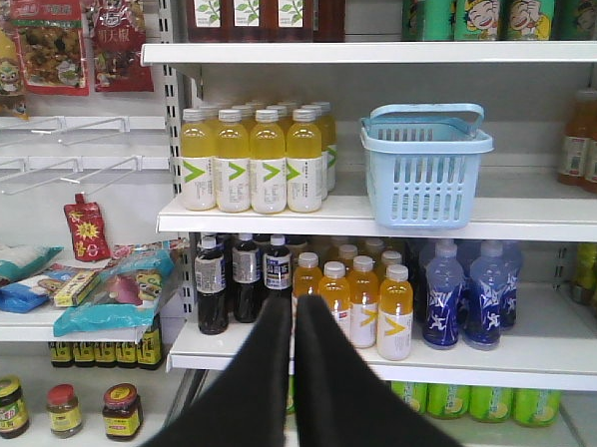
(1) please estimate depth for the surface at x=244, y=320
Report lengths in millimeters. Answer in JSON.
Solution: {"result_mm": 1093}
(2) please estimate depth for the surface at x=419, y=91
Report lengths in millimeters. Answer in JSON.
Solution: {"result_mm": 1122}
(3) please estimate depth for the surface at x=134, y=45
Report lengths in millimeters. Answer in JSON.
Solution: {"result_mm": 1057}
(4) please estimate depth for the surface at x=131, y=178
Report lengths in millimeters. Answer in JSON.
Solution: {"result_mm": 1227}
